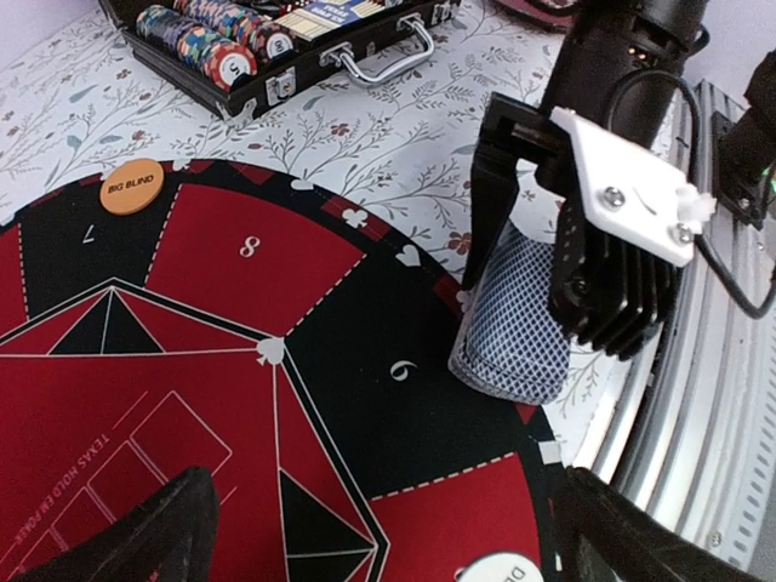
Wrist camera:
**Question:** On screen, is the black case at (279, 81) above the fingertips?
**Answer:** Yes.

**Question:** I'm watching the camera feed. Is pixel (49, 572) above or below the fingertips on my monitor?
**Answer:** Below.

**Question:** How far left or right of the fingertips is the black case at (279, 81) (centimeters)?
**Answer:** Left 7.5 cm.

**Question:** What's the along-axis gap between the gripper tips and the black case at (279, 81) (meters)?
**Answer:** About 0.234 m.

